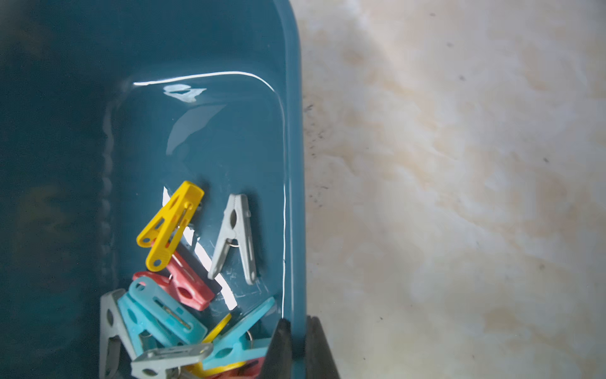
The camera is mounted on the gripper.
**Question:** distance the yellow clothespin @ (171, 219) and the red clothespin @ (184, 286)
[A] 0.02 m
[B] 0.04 m
[C] 0.01 m
**Answer:** B

**Question:** Planning a pinch grasp on the yellow clothespin @ (171, 219): how wide is it?
[A] 0.07 m
[B] 0.11 m
[C] 0.04 m
[D] 0.02 m
**Answer:** D

